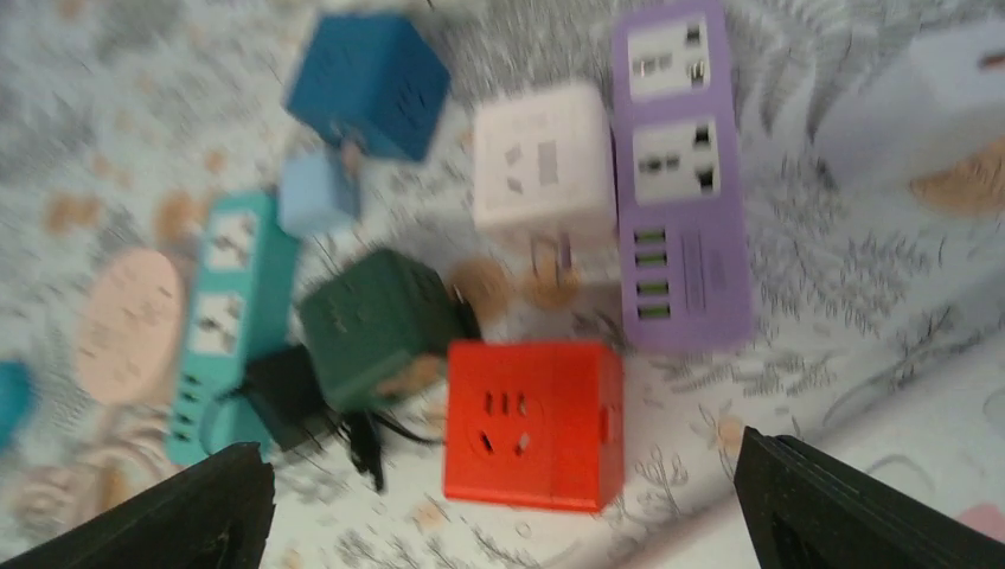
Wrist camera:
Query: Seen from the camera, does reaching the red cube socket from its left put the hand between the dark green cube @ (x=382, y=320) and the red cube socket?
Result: yes
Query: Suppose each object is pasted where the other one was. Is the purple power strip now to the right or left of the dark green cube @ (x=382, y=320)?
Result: left
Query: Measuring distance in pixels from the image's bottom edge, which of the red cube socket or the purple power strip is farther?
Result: the purple power strip
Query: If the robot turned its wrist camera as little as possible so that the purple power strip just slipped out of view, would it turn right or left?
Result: left
